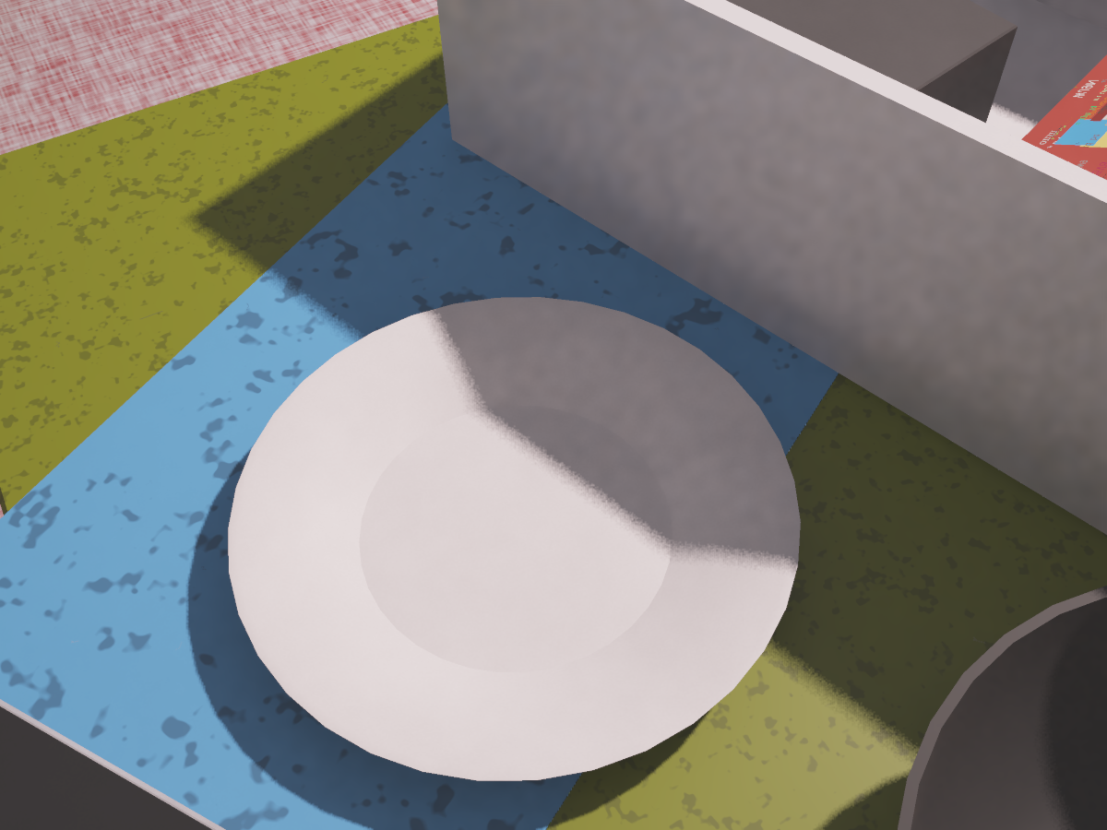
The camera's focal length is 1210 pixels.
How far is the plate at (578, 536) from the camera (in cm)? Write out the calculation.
Actual size: about 18.0 cm
Opposite edges: (229, 544), (799, 532)
Size in pixels = sqrt((799 - 229)^2 + (544 - 532)^2) = 570 px
Distance from the camera = focal length * actual size / size in pixels = 1210 * 18.0 / 570 = 38.2 cm
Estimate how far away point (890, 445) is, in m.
0.425
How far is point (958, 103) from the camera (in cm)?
48.1
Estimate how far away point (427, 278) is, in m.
0.478
